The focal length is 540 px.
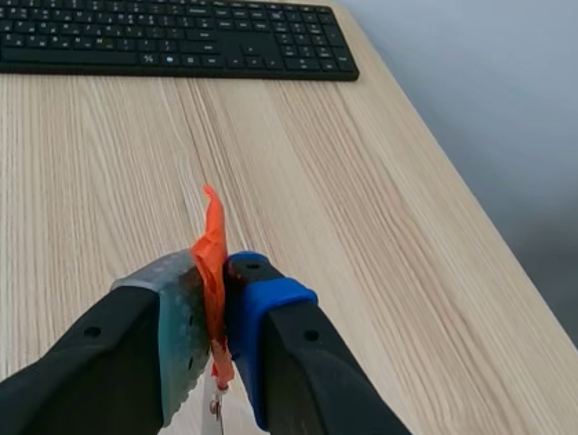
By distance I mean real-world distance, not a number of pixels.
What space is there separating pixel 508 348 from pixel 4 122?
1.359 feet

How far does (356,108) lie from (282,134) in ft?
0.303

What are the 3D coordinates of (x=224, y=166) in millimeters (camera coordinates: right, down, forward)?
(-52, -41, 438)

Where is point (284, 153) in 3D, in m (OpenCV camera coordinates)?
(-0.004, -0.053, 0.465)

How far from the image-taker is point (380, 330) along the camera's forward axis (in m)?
0.366

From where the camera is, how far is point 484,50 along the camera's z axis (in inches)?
24.89

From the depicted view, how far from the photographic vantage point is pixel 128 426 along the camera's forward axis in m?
0.090

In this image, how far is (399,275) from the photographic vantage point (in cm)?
40.3

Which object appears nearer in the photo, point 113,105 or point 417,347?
point 417,347

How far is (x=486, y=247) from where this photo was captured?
17.46 inches

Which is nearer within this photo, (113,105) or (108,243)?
(108,243)

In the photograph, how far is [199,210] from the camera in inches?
15.81

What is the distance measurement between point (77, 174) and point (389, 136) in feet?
0.913

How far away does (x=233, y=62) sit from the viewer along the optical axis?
1.694 feet

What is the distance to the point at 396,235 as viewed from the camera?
429 mm

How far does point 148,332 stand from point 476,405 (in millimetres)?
306

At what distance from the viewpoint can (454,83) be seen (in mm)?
668

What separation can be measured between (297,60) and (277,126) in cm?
9.3

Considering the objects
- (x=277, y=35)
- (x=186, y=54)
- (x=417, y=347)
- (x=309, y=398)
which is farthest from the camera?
(x=277, y=35)

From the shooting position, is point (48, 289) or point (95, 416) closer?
point (95, 416)

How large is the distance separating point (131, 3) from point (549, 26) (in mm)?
433

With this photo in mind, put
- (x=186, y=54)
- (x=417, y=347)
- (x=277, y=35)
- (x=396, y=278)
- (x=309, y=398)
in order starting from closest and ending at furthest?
(x=309, y=398), (x=417, y=347), (x=396, y=278), (x=186, y=54), (x=277, y=35)

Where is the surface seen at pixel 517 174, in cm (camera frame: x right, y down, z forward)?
(29.4, -5.4, 70.8)
